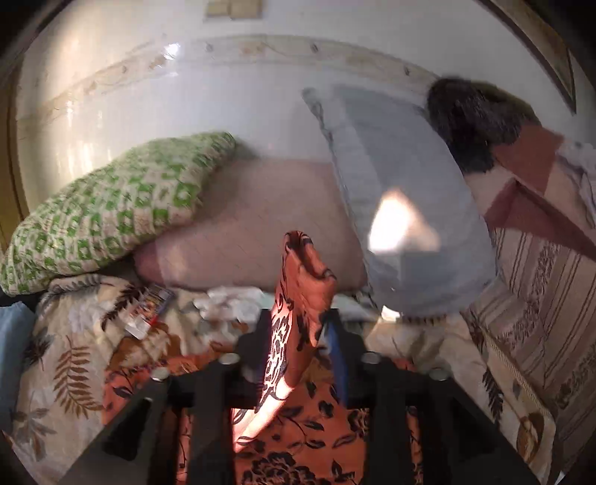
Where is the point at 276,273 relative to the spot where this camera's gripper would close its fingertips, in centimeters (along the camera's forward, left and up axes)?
(30.5, 4.0, 0.4)

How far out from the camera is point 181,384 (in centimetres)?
6.4

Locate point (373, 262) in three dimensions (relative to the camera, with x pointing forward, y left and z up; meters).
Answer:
(0.388, -0.135, -0.009)

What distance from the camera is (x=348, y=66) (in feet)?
1.58

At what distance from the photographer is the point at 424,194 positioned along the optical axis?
1.261 ft

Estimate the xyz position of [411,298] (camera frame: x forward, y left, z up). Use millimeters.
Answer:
(353, -194, -71)

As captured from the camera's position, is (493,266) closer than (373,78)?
Yes

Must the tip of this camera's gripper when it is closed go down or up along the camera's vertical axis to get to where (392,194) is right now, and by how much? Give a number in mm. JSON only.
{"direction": "up", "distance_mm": 143}

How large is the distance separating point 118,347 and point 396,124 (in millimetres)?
735

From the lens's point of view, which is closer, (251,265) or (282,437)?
(282,437)

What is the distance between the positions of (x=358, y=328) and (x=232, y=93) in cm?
67.1

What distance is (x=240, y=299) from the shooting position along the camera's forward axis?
1.326 feet

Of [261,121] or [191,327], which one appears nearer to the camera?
[191,327]

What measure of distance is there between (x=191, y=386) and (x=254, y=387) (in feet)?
0.07

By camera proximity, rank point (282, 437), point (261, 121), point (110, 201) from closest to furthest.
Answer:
point (282, 437) → point (110, 201) → point (261, 121)

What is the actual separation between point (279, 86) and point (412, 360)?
727 mm

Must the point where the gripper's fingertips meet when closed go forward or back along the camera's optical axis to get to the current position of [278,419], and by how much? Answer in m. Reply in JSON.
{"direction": "forward", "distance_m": 0.113}

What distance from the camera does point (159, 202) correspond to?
12.80 inches

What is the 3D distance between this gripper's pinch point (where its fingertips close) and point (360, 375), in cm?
6.4

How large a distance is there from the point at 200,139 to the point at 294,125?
0.27 m

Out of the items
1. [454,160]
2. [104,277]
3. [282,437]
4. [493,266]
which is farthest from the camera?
[454,160]

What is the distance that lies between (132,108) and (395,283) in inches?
33.88

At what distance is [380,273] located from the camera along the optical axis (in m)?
0.38

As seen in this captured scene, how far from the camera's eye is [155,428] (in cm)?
3.9

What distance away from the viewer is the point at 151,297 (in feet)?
1.25

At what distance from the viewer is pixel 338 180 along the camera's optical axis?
456 millimetres

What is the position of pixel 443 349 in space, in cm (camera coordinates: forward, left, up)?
(34.5, -27.9, -17.6)
